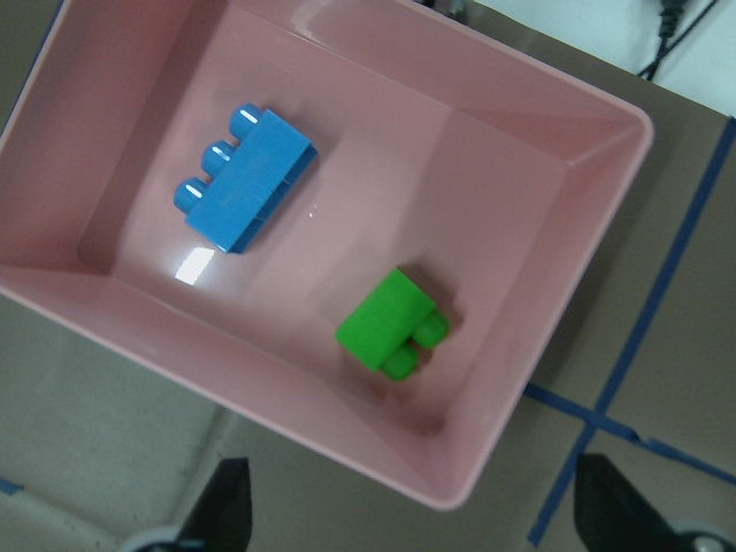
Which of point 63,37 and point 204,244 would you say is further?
point 204,244

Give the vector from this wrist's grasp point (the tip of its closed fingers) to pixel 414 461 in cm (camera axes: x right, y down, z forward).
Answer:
(1.6, 6.0, 17.8)

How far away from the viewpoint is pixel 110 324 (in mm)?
321

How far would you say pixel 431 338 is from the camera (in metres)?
0.366

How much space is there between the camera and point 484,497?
39.5cm

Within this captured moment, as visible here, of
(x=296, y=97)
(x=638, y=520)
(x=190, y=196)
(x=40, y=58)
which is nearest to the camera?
(x=638, y=520)

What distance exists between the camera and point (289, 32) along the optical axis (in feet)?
1.282

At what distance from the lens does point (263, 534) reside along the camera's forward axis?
403 millimetres

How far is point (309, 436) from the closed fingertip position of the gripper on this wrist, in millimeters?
153

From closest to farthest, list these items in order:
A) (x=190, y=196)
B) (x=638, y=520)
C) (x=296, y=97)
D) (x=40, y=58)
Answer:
(x=638, y=520) < (x=40, y=58) < (x=190, y=196) < (x=296, y=97)

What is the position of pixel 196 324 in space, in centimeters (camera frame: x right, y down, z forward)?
(-12.9, 3.6, 39.5)

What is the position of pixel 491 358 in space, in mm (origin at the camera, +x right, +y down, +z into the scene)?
(80, 54, 353)

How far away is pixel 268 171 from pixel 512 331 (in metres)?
0.190

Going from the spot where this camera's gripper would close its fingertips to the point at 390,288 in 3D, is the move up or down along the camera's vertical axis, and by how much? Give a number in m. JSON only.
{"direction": "up", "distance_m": 0.050}

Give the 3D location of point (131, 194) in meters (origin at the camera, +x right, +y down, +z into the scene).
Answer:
(-0.178, -0.060, 0.398)

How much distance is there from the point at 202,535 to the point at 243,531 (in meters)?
0.032

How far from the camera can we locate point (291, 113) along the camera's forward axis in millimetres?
392

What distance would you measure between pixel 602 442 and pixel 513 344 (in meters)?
0.131

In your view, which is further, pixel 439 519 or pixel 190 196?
pixel 439 519

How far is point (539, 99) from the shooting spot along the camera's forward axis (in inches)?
12.38

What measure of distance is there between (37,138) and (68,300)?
98 millimetres

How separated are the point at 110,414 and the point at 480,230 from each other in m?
0.310

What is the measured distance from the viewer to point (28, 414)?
1.344 feet

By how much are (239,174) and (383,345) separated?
5.88 inches

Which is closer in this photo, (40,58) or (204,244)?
(40,58)

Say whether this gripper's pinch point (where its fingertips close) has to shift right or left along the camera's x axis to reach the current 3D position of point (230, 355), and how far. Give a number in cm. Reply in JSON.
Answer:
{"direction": "left", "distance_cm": 10.8}

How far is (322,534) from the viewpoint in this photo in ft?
1.317
